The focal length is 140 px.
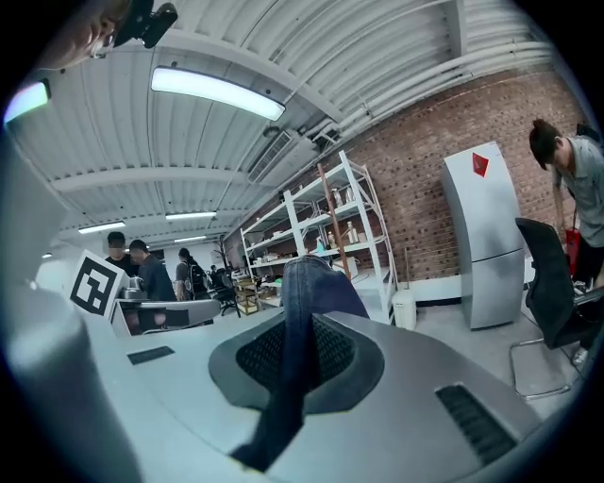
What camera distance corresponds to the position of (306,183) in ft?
8.469

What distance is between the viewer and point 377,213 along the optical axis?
161.2cm

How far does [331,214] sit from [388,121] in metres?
1.736

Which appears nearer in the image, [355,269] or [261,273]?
[355,269]

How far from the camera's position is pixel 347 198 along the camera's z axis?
1.499m

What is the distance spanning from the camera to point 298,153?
2.005 meters

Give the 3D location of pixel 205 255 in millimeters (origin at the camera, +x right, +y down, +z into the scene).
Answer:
(-4193, 743, 5488)

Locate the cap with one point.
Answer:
[309,284]

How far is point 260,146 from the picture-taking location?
80.68 inches

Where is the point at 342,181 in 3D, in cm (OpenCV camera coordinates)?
(53.0, -74.4, 176.2)

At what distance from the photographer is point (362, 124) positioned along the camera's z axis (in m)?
1.471

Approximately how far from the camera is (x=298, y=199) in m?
2.056

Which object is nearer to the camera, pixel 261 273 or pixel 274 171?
pixel 274 171

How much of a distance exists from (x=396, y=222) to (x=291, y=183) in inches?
83.28

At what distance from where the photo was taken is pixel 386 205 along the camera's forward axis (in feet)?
5.492

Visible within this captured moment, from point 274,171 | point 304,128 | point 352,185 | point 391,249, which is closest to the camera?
point 352,185

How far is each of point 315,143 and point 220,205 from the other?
319.1 cm

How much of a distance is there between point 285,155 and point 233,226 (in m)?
4.269
